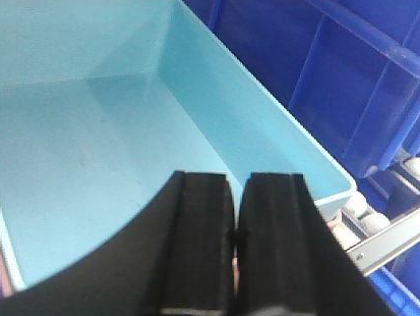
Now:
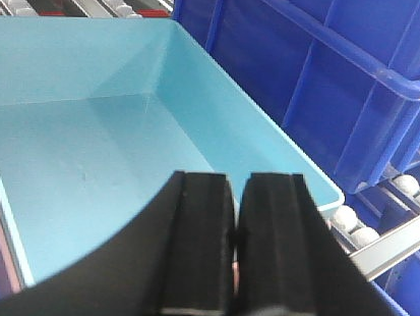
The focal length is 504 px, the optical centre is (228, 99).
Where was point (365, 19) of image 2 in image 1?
out of view
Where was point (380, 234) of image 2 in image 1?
[391, 220]
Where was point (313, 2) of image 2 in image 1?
out of view
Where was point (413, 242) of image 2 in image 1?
out of view
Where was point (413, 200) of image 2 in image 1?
out of view
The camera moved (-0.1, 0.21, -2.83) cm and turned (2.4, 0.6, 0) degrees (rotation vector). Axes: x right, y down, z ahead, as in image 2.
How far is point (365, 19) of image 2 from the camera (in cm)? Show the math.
In image 1: out of view, so can't triangulate
Depth ~ 55.8 cm
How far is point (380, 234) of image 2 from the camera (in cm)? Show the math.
In image 1: (391, 220)
Lens distortion: small
With the camera's turn undone = (391, 220) rotated by (-2.4, -0.6, 0) degrees = (387, 242)
Shift in y = 242 - 234 = 8 px, too small to triangulate
Depth ~ 64.3 cm
